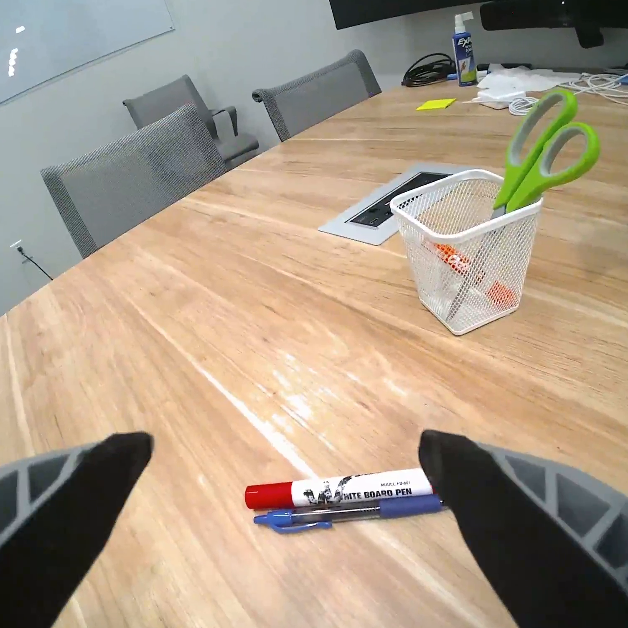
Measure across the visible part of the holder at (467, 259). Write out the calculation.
Real span ~ 13.6 cm
Opposite edges: (456, 174), (500, 318)
Span in the image = sqrt((500 - 456)**2 + (318 - 174)**2) = 151 px
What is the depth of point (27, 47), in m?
1.847
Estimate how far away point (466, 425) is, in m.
0.292
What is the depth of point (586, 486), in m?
0.070
